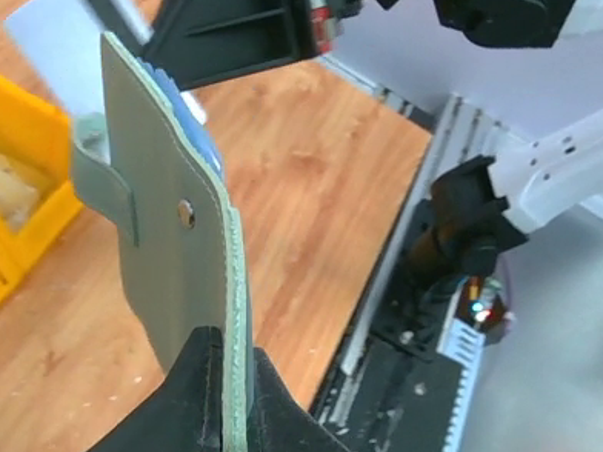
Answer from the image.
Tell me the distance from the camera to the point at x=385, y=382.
The point at x=385, y=382 appears at a camera distance of 61.9 cm.
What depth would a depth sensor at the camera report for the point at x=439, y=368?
The point at x=439, y=368 has a depth from the camera of 65.2 cm.
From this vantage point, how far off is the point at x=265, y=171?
Relative to the camera, the point at x=265, y=171 sits at a depth of 70.7 cm.
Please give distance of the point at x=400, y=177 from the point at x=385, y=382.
The vector from the point at x=400, y=177 to the point at x=385, y=382 has a length of 26.1 cm.
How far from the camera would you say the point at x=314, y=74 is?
The point at x=314, y=74 lies at roughly 82.8 cm from the camera.
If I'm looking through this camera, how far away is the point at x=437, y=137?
Along the camera's viewing axis, the point at x=437, y=137 is 85.6 cm out.
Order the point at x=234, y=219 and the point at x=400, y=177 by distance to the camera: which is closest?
Of the point at x=234, y=219 and the point at x=400, y=177, the shallower in depth is the point at x=234, y=219.
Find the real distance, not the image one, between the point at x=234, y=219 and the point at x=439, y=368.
The distance from the point at x=234, y=219 to the point at x=439, y=368 is 56.4 cm.
